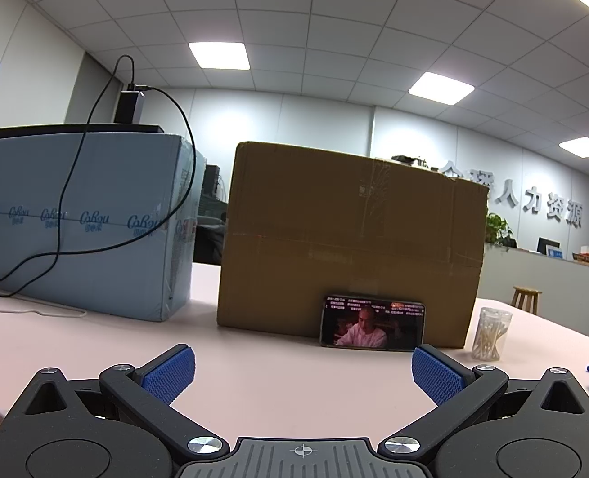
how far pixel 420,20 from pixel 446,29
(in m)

0.24

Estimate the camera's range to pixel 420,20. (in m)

2.13

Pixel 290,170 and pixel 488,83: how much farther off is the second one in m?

2.29

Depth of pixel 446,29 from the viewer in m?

2.16

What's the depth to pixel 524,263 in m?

2.63

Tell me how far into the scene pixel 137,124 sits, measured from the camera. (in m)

0.51

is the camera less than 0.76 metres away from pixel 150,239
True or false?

True.

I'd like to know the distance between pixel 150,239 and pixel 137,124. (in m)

0.22

